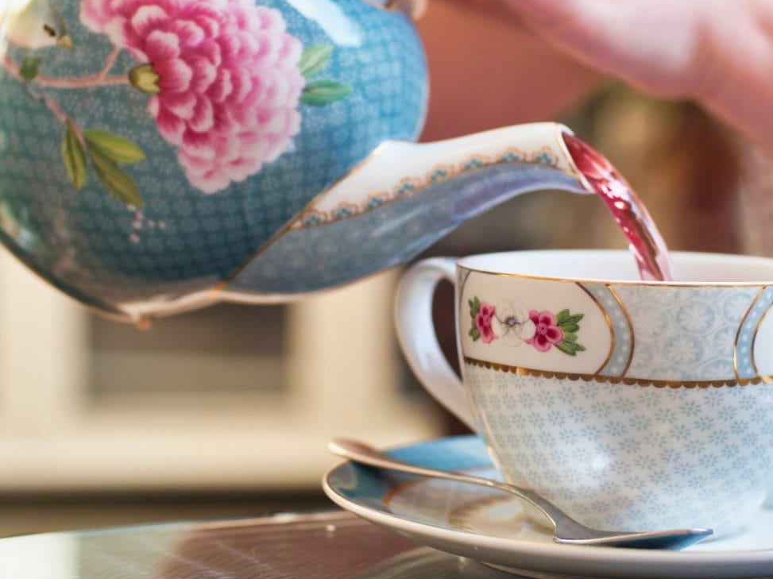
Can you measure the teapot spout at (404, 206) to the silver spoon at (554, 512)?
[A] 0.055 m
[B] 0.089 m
[B] 0.089 m
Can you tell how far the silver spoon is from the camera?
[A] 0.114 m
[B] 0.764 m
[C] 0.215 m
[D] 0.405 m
[D] 0.405 m
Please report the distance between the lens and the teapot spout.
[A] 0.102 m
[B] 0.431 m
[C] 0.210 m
[B] 0.431 m
